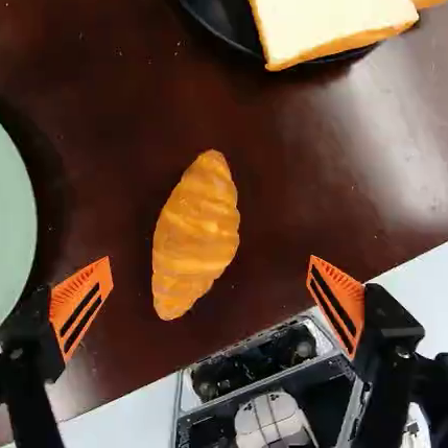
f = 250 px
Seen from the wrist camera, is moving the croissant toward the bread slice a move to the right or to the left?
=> right
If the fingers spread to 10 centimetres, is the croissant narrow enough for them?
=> yes
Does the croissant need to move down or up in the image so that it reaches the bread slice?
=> up
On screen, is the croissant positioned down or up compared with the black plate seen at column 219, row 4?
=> down
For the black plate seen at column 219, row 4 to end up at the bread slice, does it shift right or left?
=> right
